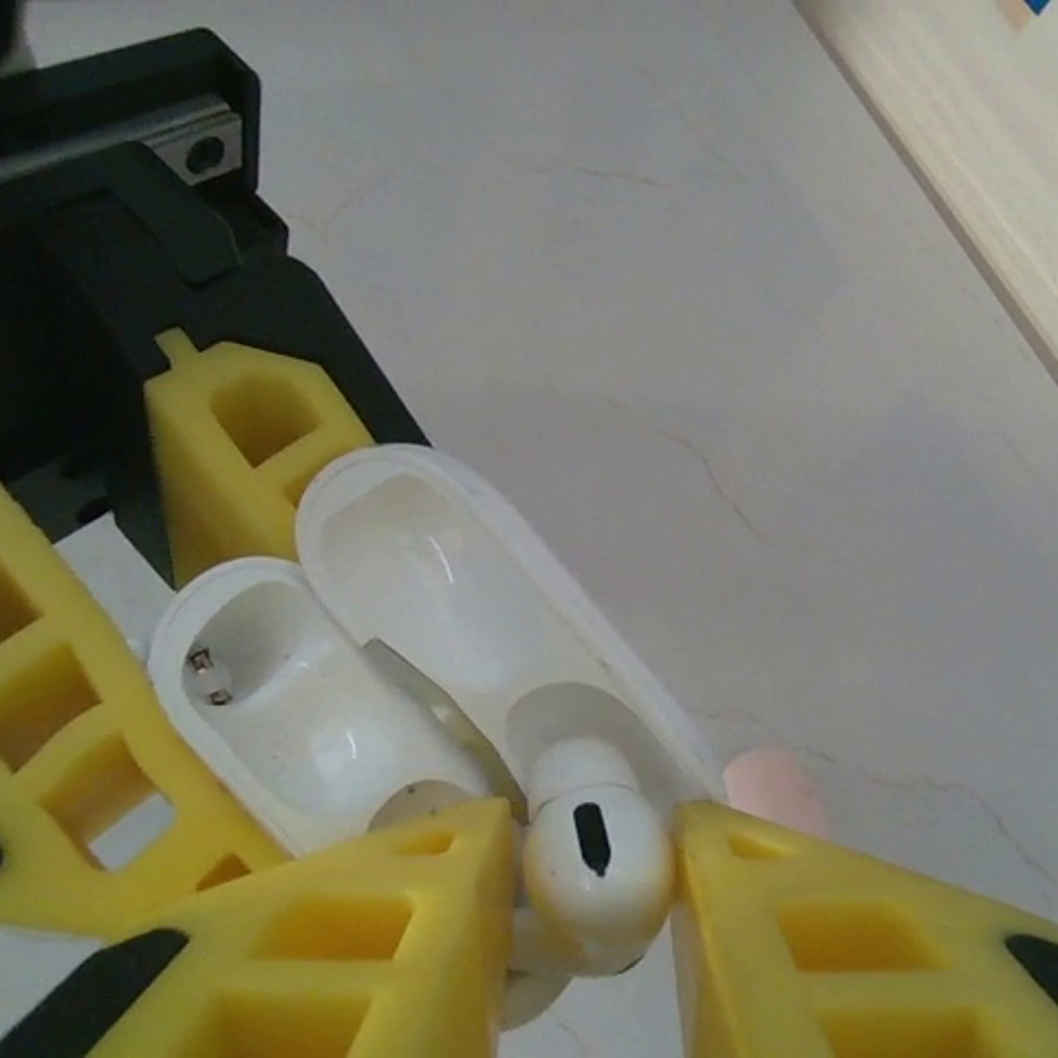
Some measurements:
Need the earbud's length. A rough figure will do. -> 2 centimetres
Would a ruler show the earbud as wider than 3 centimetres? Return a boolean. -> False
How far off is the earbud from whoever took this picture? A rough figure will do. -> 8 centimetres
